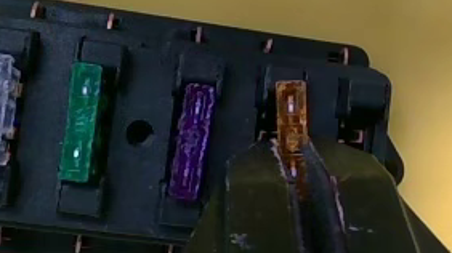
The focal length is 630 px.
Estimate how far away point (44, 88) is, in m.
0.116
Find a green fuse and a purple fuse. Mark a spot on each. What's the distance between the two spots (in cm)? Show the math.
Green fuse: at (77, 168), depth ≈ 11.0 cm
Purple fuse: at (197, 101), depth ≈ 11.6 cm
Difference in the image plane ≈ 2.4 cm
Depth difference = 11.6 - 11.0 = 0.6 cm
Straight-line distance = √(difference in the image plane² + depth difference²) = √(2.4² + 0.6²) = 2.5 cm
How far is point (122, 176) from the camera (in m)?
0.116
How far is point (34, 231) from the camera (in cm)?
12.3
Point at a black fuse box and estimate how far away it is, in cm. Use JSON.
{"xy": [119, 218], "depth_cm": 11.5}
